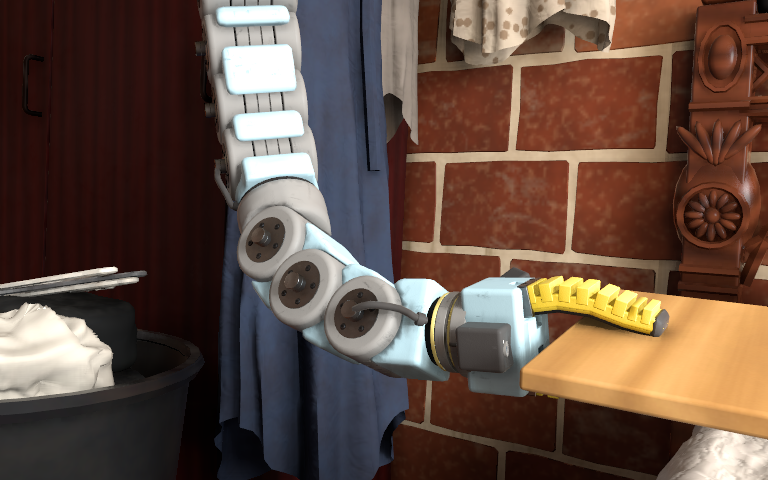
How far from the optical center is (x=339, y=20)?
1.031 m

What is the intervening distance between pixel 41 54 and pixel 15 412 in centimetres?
93.2

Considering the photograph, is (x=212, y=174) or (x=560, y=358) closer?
(x=560, y=358)

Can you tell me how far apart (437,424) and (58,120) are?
3.306 ft

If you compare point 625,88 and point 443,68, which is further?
point 443,68

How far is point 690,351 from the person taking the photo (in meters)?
0.432

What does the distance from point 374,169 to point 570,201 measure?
493 mm

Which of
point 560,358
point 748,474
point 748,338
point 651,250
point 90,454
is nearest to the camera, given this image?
point 560,358

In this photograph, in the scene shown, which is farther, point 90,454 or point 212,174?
point 212,174

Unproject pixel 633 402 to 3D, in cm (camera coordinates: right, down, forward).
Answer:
(13.3, 8.6, 37.1)

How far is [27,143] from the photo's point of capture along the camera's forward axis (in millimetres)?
1427

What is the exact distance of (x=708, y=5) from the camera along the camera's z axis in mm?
1154

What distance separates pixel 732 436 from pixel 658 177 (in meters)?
0.675

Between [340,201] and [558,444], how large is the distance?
721 mm

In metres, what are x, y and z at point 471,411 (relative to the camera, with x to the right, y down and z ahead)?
(0.188, 0.368, 1.496)

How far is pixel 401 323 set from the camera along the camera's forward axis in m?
0.548

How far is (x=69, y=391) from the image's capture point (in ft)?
2.672

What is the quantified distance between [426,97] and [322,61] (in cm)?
58.1

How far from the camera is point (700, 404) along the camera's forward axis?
0.354 meters

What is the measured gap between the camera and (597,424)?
1351mm

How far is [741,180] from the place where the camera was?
1126 millimetres

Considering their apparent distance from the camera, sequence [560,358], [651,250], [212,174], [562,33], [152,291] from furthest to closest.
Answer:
[562,33] > [651,250] > [152,291] > [212,174] > [560,358]

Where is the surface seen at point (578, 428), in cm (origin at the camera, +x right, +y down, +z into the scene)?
(38.2, 37.1, 137.1)
